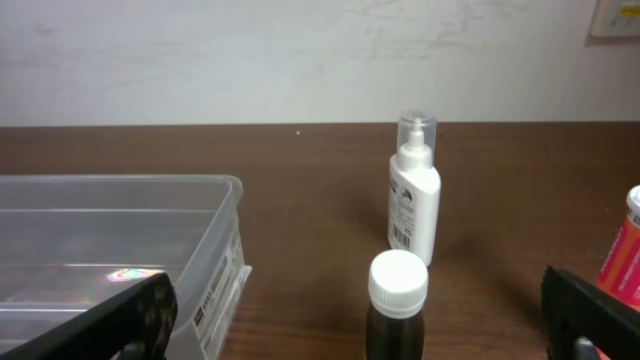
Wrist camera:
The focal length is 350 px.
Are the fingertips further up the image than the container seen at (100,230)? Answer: No.
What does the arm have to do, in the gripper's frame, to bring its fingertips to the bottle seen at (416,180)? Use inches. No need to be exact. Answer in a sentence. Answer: In the end effector's own frame, reaching the bottle seen at (416,180) takes a move of 2 in to the right, 2 in down and 7 in forward.
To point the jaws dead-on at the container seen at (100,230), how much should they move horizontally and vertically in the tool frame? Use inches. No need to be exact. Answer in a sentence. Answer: The alignment correction needed for the container seen at (100,230) in gripper coordinates is 9 in to the left and 5 in down.
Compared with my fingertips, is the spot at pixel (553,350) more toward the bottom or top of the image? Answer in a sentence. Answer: The spot at pixel (553,350) is closer to the bottom edge than the fingertips.
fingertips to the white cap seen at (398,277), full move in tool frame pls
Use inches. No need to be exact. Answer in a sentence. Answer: In the end effector's own frame, reaching the white cap seen at (398,277) takes a move of 1 in to the right, 2 in down and 3 in forward.
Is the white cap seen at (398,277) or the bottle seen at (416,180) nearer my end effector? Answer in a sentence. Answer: The white cap — that one's closer.
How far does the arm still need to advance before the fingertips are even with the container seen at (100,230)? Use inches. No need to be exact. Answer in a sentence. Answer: That'd be 8 in.
